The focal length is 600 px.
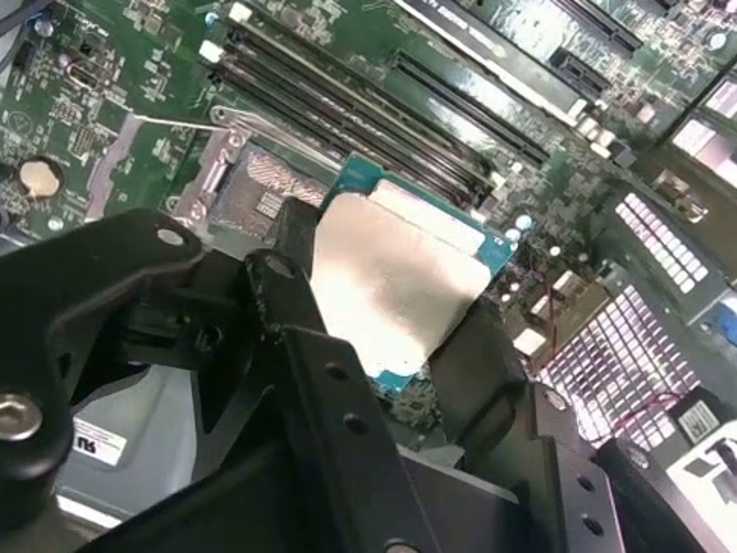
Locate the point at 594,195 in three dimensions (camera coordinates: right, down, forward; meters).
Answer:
(0.118, -0.042, 0.323)

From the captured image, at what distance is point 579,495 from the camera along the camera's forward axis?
0.089 m

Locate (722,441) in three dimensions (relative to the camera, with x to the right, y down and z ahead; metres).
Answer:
(0.118, 0.055, 0.202)

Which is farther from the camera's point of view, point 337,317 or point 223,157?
point 223,157

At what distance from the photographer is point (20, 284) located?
7.6 cm

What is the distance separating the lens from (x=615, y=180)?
31.8 centimetres

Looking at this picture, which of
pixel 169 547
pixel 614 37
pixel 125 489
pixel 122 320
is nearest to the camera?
pixel 169 547

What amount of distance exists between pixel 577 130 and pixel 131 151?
0.216 m

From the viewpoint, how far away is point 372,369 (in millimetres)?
157

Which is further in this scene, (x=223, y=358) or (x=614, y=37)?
(x=614, y=37)

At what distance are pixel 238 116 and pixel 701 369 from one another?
235 millimetres

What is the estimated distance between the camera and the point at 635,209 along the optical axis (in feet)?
0.968

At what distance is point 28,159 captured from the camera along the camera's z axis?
1.007 feet

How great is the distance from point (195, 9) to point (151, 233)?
0.706 ft

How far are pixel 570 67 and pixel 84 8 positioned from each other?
225 mm

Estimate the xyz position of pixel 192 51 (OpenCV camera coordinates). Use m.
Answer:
(-0.083, -0.106, 0.286)

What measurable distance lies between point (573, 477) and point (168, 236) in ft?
0.253

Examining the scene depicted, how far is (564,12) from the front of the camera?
27.7 cm

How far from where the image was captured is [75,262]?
8.5cm

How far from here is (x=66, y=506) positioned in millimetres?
226

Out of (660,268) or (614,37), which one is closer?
(660,268)

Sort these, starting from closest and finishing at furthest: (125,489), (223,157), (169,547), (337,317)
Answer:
(169,547) < (337,317) < (125,489) < (223,157)

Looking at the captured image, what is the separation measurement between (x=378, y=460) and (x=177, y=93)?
268mm
